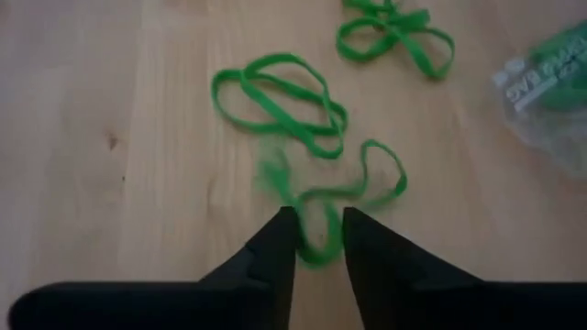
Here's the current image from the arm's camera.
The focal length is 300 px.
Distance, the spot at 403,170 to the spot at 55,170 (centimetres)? 17.8 centimetres
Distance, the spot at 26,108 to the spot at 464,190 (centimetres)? 24.2 centimetres
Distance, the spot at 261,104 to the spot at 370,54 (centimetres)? 6.7 centimetres
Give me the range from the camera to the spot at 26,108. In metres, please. 0.171 metres
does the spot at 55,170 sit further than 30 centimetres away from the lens no
